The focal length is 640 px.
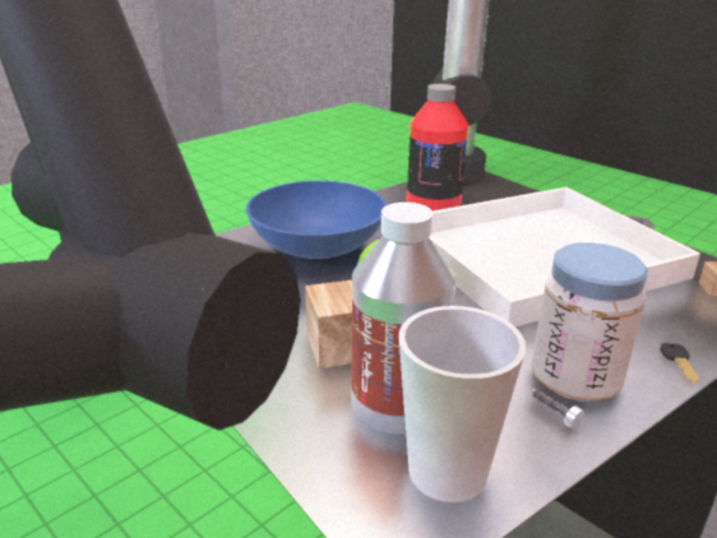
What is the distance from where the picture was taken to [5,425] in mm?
426

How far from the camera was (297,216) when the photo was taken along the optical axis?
69.7 cm

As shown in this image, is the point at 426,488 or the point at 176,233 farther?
the point at 426,488

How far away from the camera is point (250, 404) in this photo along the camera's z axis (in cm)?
24.8

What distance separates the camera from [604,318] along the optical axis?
16.21 inches

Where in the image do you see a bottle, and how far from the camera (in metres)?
[436, 152], 0.710 metres

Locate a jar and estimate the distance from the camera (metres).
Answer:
[588, 320], 0.415 metres

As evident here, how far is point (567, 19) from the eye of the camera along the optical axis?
3.209ft

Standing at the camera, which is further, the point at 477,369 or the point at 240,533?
the point at 477,369

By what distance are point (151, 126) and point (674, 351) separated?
42.8cm

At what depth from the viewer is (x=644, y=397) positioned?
456 mm

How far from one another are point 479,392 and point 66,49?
0.780ft

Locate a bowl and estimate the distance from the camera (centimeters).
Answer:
[315, 217], 70.1 centimeters

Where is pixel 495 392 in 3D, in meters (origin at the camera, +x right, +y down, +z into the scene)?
(0.070, 0.062, 0.326)

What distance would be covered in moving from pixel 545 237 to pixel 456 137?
0.147 m

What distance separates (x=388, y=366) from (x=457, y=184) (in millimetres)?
387

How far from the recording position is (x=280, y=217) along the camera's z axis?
68.6 cm

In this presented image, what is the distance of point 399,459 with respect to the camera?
1.315 feet

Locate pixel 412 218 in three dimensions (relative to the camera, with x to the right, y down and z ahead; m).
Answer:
(0.032, -0.029, 0.373)

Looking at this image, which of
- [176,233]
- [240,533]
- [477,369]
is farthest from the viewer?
[477,369]
